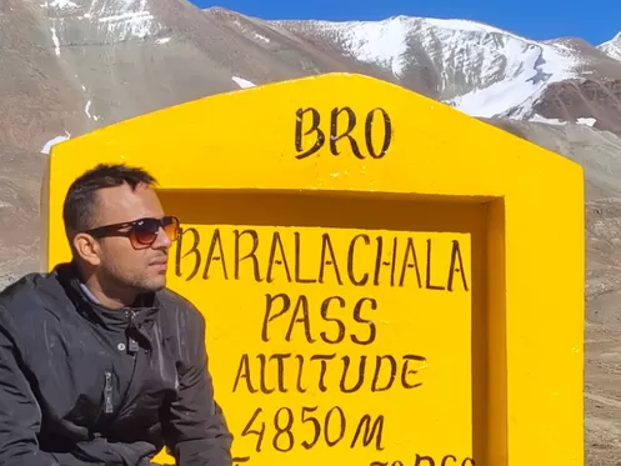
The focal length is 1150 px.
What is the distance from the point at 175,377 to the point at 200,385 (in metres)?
0.10

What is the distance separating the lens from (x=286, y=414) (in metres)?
4.31

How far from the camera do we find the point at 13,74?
7792cm

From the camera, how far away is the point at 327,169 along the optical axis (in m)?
4.20

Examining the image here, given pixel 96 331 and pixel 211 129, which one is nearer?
pixel 96 331

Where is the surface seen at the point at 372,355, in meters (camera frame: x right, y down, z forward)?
(0.24, 0.47, 4.37)

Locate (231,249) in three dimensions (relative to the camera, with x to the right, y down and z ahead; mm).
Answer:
(-289, 61, 4264)

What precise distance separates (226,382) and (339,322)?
480mm

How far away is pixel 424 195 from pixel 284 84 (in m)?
0.66

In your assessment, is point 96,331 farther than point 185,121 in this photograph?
No

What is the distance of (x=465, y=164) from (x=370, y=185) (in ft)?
1.19

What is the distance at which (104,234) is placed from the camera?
10.6 ft

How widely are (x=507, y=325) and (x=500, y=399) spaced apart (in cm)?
30

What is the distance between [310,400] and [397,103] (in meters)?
1.16

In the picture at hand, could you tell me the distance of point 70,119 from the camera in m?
73.2

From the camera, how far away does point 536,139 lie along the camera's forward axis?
55649mm

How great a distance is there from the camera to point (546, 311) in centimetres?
421

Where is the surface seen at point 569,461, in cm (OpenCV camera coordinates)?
(96, 85, 422)

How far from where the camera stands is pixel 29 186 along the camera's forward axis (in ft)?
173

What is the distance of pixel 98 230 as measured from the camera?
10.6 feet
